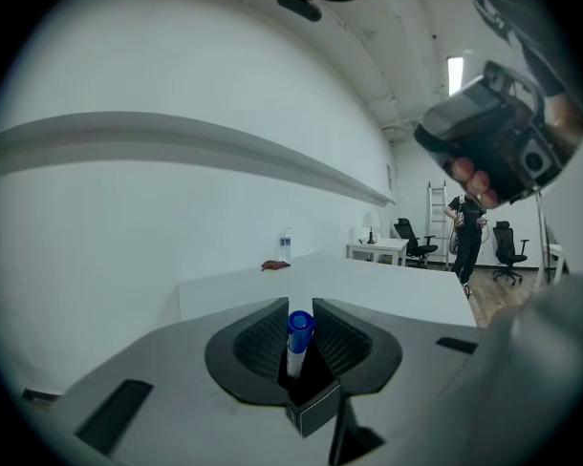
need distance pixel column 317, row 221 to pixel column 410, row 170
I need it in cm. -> 324.1 cm
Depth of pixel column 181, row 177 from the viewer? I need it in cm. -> 48.9 cm
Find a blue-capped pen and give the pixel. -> column 295, row 349
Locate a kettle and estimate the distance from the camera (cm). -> not in this picture
